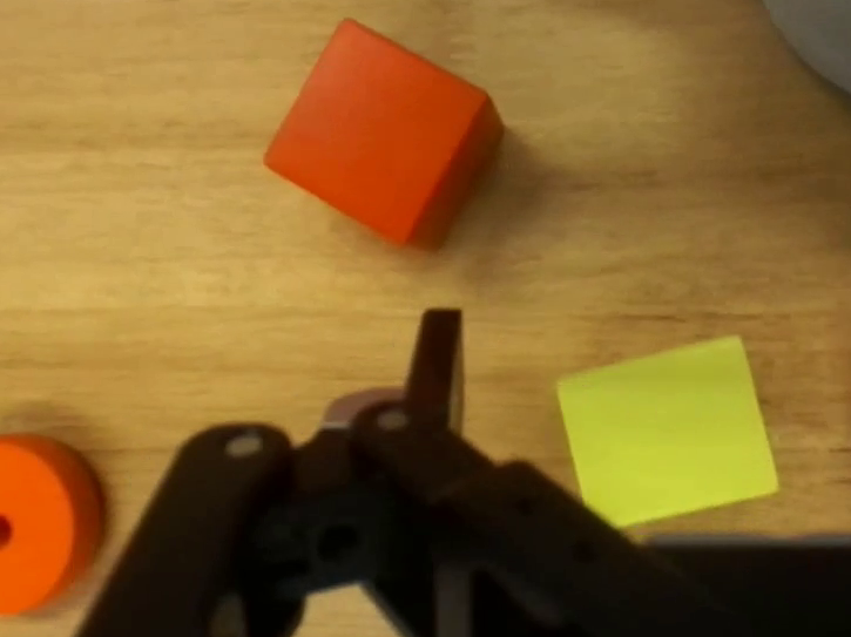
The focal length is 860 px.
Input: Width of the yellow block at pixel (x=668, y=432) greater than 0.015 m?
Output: yes
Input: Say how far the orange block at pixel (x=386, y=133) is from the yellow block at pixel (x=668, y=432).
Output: 0.074 m
